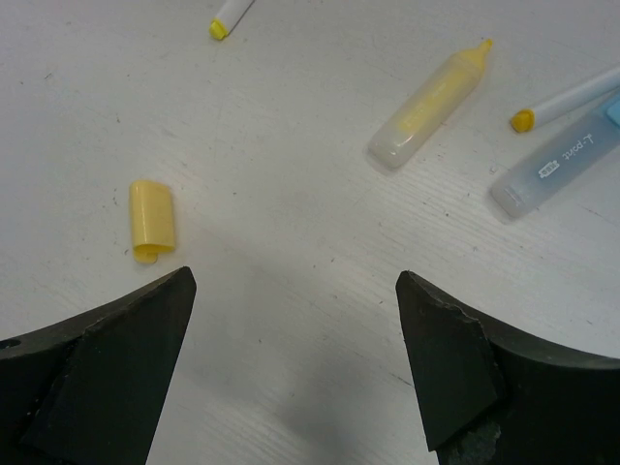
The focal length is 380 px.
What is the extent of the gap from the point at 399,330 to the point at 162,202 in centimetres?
14.9

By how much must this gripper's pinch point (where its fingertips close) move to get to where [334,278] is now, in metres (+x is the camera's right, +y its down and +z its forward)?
(0.020, 0.005, 0.059)

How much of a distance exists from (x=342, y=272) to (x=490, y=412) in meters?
0.136

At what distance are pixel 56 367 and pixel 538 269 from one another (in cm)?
21.4

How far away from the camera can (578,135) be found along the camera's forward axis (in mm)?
207

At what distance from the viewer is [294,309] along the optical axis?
206 mm

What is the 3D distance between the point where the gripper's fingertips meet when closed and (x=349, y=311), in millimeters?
64

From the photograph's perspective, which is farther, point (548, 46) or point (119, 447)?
point (548, 46)

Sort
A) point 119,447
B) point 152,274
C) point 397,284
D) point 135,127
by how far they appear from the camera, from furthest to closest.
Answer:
1. point 135,127
2. point 152,274
3. point 397,284
4. point 119,447

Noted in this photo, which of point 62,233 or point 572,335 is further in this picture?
point 62,233

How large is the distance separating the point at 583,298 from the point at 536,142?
9.1 centimetres

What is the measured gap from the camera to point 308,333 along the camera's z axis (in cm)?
20.2

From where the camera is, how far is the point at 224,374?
200 millimetres

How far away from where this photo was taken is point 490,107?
22.8 cm

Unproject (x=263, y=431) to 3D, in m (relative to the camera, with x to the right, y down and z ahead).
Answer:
(-0.023, 0.098, 0.191)

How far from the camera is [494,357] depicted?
0.074 meters

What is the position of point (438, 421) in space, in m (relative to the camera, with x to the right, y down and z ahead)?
(0.035, 0.051, 0.104)

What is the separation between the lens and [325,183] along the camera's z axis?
0.223 meters

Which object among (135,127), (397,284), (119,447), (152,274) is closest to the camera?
(119,447)

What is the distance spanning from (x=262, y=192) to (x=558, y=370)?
18.8 centimetres

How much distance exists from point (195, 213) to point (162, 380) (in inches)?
4.83

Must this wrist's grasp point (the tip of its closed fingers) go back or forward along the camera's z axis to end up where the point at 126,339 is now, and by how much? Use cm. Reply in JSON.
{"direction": "back", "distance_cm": 5.3}

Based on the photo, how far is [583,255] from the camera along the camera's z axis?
7.93 inches

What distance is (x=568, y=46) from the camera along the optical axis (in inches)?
9.22

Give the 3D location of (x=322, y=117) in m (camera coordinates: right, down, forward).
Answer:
(0.007, -0.075, 0.234)

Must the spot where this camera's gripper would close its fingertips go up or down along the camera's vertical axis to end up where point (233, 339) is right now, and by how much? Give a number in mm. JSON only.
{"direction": "down", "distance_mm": 38}
